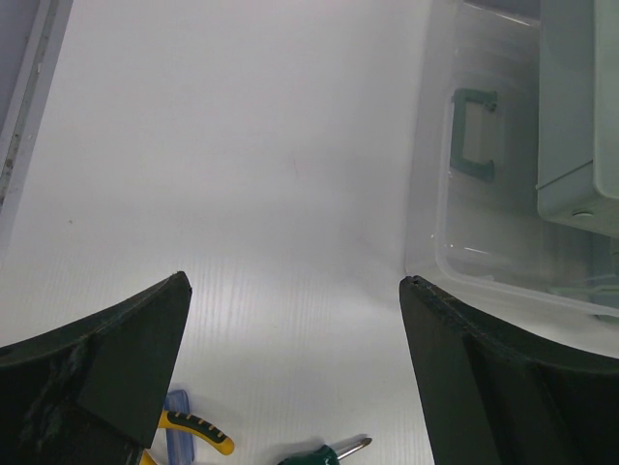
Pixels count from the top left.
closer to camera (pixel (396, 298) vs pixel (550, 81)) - pixel (550, 81)
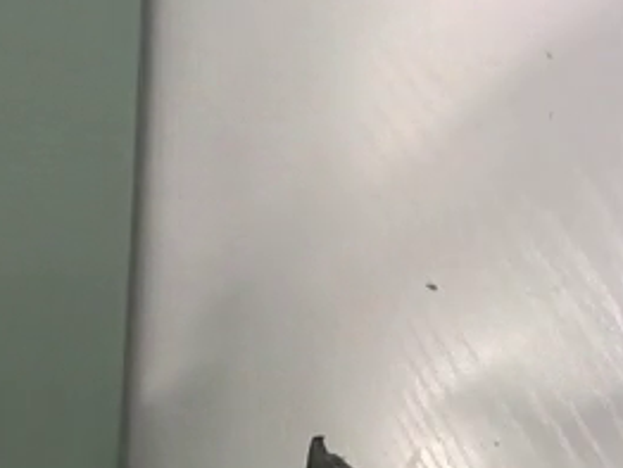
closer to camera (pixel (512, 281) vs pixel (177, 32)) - pixel (512, 281)
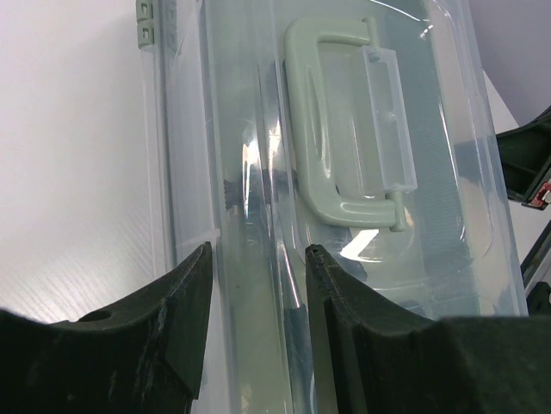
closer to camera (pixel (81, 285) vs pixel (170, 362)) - pixel (170, 362)
